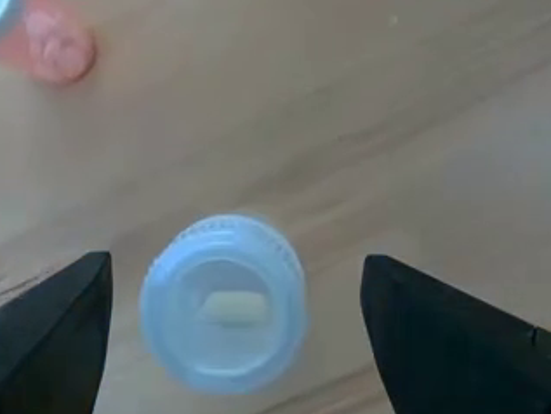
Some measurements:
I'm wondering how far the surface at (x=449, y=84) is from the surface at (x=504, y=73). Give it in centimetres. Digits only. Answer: 1.6
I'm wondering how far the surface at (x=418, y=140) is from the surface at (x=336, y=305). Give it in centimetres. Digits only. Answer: 5.5
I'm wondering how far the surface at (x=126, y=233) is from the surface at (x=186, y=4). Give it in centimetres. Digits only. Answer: 7.4
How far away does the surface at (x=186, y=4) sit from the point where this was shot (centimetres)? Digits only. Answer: 17.1
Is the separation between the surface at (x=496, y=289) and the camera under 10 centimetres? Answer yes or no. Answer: no
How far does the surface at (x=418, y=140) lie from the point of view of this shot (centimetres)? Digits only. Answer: 17.4
